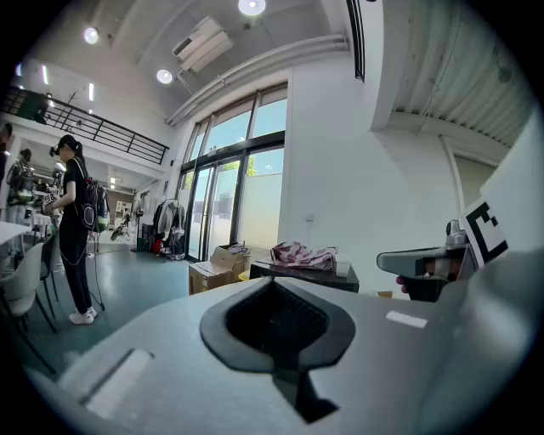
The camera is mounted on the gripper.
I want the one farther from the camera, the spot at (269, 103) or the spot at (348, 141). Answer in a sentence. That would be the spot at (269, 103).
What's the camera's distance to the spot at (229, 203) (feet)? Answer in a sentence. I'd estimate 7.8 ft.
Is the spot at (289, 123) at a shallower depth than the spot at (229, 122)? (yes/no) yes
